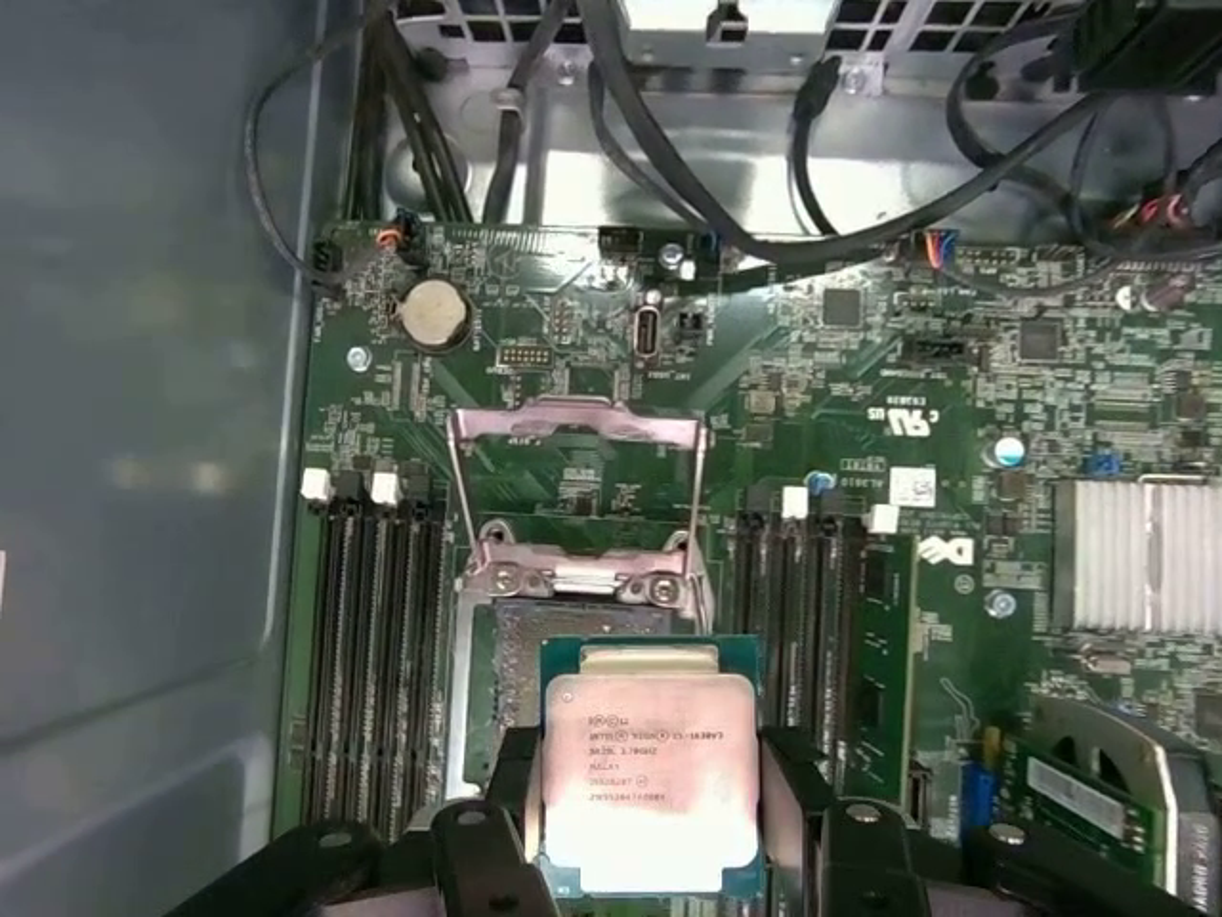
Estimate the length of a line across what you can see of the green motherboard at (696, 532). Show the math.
Actual span ≈ 22.6 cm
Edge pixels: (297, 528), (1057, 536)
Span in the image = √((1057 − 297)² + (536 − 528)²) = 760 px
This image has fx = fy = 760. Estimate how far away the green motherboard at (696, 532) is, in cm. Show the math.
Depth = focal length × actual span / span in the image = 760 × 22.6 / 760 = 22.6 cm
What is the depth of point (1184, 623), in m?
0.208
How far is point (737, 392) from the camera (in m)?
0.227
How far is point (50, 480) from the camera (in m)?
0.140
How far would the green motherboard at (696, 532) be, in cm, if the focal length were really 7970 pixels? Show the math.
Depth = focal length × actual span / span in the image = 7970 × 22.6 / 760 = 237.0 cm
